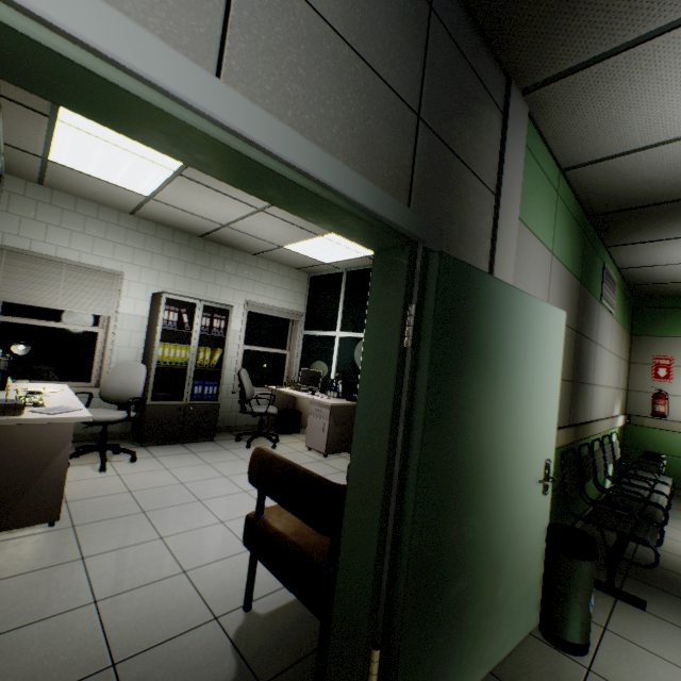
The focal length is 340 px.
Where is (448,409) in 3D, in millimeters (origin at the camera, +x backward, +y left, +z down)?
(-1471, -466, 296)

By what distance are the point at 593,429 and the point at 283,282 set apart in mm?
5514

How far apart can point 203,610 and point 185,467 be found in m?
2.47

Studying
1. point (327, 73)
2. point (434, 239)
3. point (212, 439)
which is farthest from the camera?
point (212, 439)

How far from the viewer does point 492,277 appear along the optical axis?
1667mm

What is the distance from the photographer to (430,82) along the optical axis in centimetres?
146

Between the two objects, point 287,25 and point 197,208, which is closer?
point 287,25

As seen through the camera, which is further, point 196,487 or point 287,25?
point 196,487

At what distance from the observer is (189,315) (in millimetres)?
5629

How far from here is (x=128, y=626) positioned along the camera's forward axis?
1834 millimetres

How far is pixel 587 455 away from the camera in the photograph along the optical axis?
12.2ft

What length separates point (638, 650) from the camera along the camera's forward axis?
2090mm

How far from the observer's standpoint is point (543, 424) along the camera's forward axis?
2117 millimetres

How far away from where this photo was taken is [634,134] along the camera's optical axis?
2.29 meters

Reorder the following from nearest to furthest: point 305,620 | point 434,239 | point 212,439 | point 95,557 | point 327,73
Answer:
point 327,73
point 434,239
point 305,620
point 95,557
point 212,439

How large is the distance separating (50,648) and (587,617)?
290cm

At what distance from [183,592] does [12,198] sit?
492 cm

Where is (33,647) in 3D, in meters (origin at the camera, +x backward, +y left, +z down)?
(-1.65, 1.49, 1.49)

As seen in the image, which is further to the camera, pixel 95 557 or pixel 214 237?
pixel 214 237

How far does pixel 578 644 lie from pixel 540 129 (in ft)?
10.7

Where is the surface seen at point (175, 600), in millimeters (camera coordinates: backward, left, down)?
(-2051, 997, 1567)

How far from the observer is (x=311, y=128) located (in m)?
1.04

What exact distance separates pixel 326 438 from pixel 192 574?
10.1 feet
